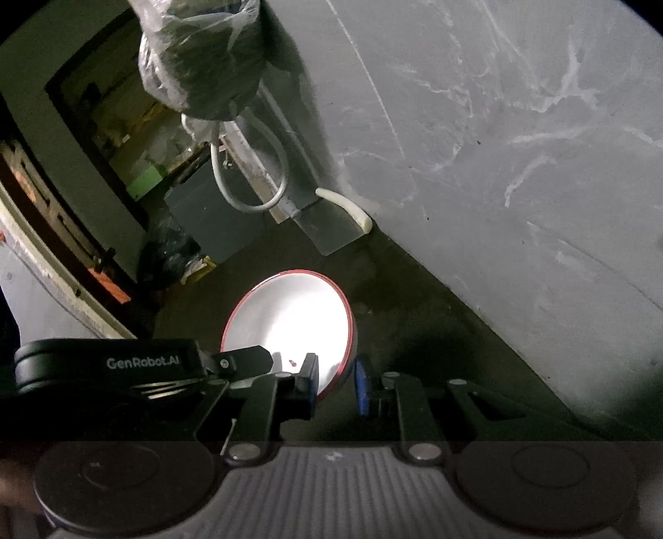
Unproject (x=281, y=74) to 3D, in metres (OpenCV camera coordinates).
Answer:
(-0.082, -0.307, 0.377)

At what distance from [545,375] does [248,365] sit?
22.0 cm

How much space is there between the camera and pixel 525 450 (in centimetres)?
4.8

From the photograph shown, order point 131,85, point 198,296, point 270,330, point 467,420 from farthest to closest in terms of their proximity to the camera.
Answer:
point 131,85, point 198,296, point 270,330, point 467,420

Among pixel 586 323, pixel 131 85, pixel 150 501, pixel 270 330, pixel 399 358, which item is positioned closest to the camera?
pixel 150 501

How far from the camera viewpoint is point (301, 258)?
1.626 feet

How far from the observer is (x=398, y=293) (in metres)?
0.349

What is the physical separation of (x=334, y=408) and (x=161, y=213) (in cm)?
195.6

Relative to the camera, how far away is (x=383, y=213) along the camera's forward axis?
1.264 ft

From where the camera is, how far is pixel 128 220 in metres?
1.669

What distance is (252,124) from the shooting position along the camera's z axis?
24.62 inches

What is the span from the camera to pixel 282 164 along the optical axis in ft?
2.345

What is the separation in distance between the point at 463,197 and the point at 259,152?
68.5cm

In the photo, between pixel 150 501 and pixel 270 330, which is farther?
pixel 270 330

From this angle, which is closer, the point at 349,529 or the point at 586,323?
the point at 349,529

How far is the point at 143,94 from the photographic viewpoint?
1.377m

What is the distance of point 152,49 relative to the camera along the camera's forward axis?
0.240 metres

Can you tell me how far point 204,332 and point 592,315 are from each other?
0.495 metres

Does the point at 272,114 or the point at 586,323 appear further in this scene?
the point at 272,114

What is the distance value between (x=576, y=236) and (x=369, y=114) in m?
0.191

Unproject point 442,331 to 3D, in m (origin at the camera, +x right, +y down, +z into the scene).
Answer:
(0.102, 0.048, 0.287)

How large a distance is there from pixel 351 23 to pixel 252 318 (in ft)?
0.674

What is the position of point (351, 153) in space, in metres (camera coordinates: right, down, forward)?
(0.016, -0.155, 0.351)
